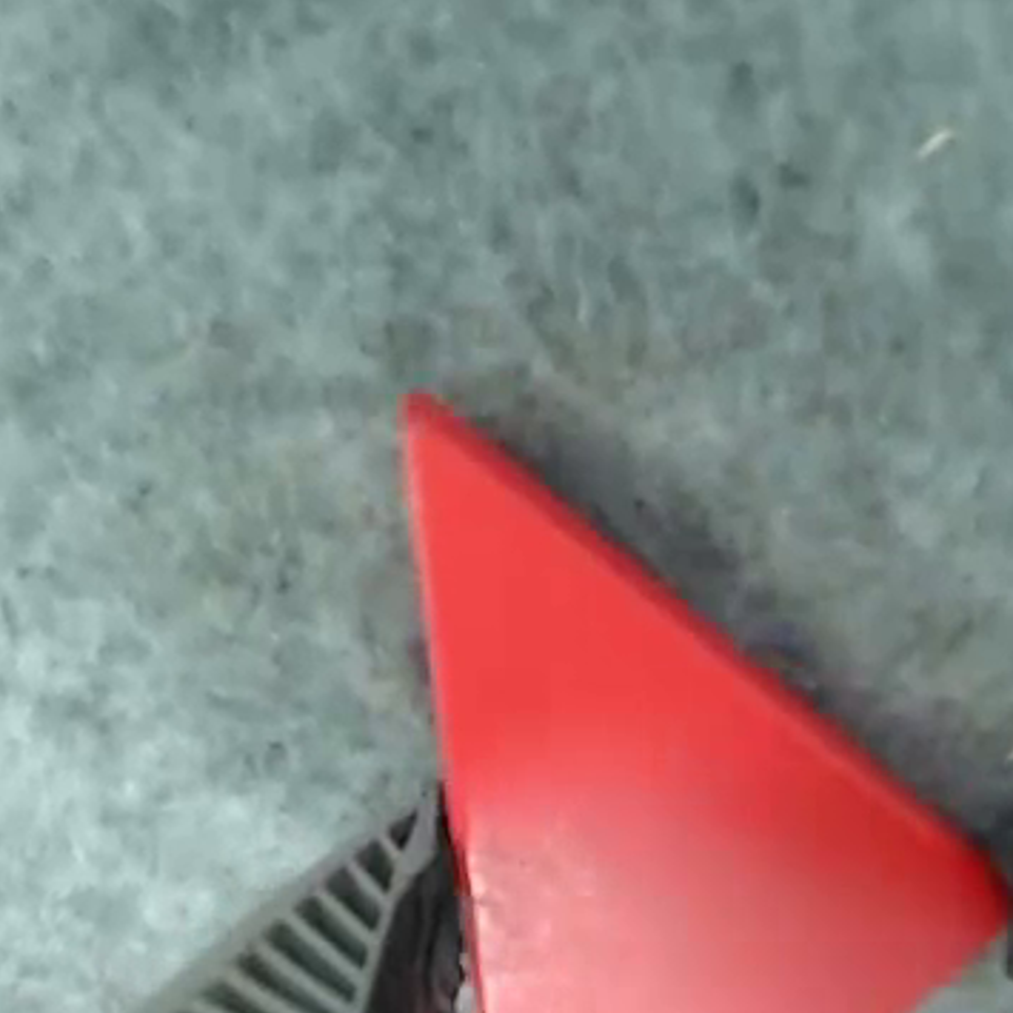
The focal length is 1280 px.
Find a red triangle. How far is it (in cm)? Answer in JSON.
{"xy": [714, 903], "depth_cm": 11.0}
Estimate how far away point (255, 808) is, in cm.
11.6
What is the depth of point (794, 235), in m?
0.096
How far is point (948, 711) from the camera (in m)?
0.112
